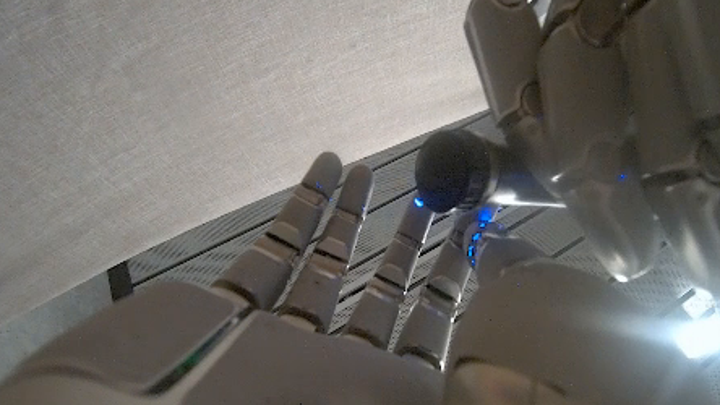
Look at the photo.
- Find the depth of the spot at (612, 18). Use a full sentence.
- The distance between the lens and the spot at (612, 18) is 0.11 m.
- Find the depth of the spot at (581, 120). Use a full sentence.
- The distance between the lens and the spot at (581, 120) is 0.11 m.
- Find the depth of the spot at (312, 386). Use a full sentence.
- The distance between the lens and the spot at (312, 386) is 0.06 m.
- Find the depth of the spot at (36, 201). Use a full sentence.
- The distance between the lens and the spot at (36, 201) is 0.60 m.
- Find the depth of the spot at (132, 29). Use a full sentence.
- The distance between the lens and the spot at (132, 29) is 0.51 m.
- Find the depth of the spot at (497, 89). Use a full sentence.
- The distance between the lens and the spot at (497, 89) is 0.13 m.
